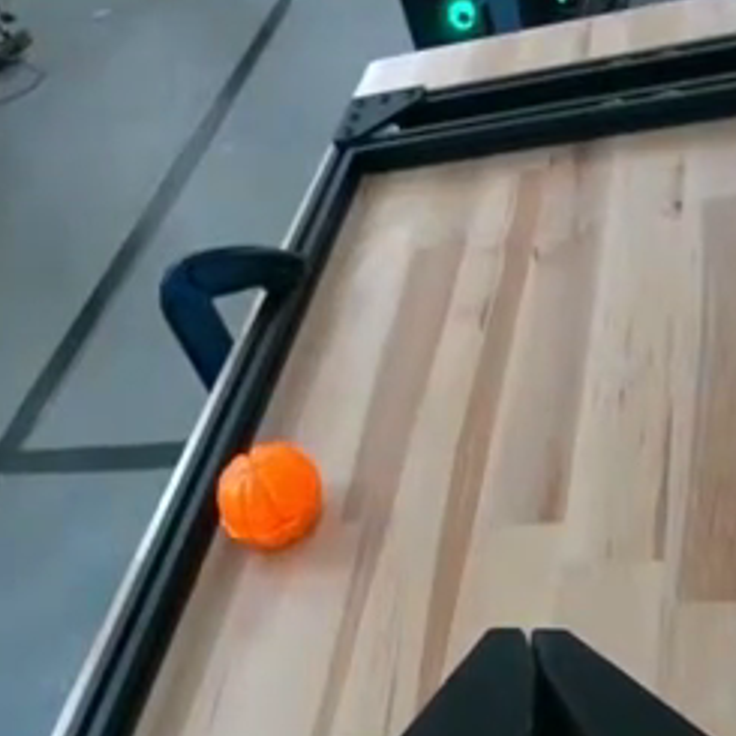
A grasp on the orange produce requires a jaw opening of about 4.9 cm.
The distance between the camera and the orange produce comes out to 46.9 cm.
